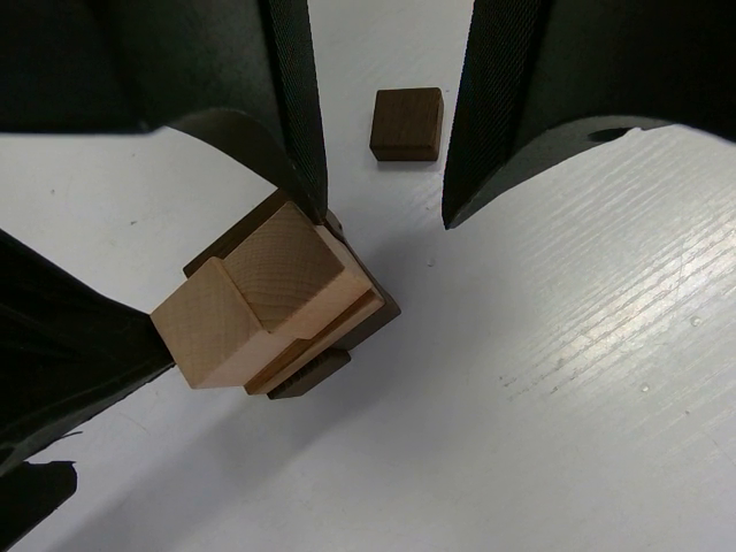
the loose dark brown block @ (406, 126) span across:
3.1 centimeters
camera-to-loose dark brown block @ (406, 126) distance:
19.9 centimeters
